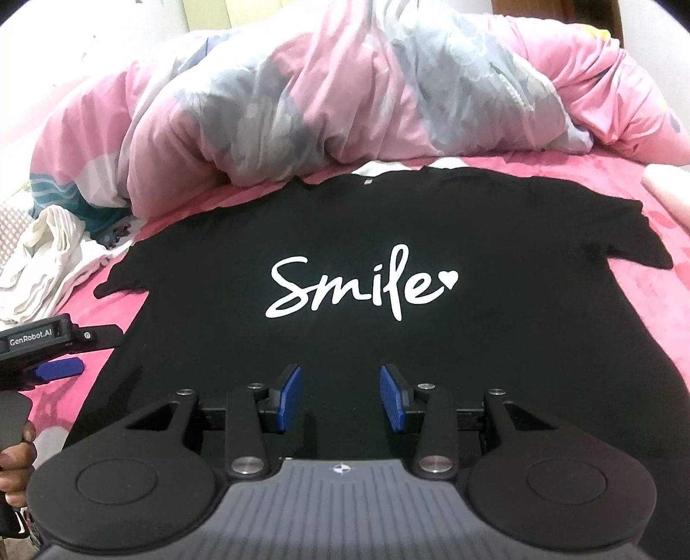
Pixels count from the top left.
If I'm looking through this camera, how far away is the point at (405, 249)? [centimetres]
30.4 centimetres
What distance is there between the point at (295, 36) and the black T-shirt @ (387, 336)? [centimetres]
40.3 centimetres
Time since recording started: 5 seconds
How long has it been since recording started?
5 seconds
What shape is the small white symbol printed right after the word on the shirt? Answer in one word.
Heart
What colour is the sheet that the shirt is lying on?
The sheet is mostly pink.
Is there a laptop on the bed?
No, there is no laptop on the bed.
